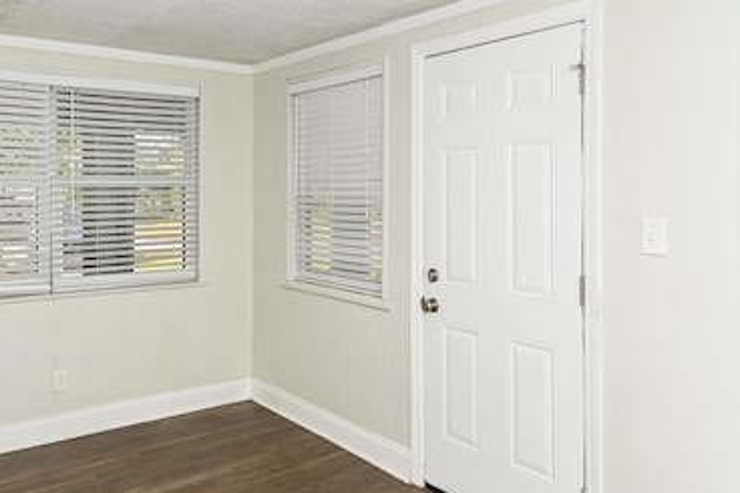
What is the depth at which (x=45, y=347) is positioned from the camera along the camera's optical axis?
3.74 metres

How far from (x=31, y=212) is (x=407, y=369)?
2.37m

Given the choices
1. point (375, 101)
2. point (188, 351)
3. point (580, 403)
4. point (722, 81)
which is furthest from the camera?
point (188, 351)

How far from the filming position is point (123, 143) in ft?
13.2

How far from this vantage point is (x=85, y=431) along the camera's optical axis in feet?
12.8

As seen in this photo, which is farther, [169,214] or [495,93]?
[169,214]

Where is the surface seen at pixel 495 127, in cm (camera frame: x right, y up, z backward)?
(56, 54, -303)

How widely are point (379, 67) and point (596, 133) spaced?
138 cm

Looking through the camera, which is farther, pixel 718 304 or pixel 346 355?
pixel 346 355

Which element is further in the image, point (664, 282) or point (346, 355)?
point (346, 355)

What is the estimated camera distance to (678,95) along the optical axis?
8.02 ft

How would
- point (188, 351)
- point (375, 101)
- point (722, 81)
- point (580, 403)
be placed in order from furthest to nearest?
point (188, 351)
point (375, 101)
point (580, 403)
point (722, 81)

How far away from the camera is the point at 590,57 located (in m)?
2.67

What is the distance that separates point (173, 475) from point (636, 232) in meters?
2.56

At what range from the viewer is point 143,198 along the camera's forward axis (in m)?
4.15

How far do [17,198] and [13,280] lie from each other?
49cm

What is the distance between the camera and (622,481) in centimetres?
268

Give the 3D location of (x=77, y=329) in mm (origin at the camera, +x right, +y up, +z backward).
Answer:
(-1837, -518, -3874)

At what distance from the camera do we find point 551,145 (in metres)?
2.83

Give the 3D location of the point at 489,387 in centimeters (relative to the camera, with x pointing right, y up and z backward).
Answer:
(54, -65, -316)

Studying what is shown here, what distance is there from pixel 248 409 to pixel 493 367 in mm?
2055

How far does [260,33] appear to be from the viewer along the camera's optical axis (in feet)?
11.8

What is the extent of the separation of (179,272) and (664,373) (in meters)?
3.03
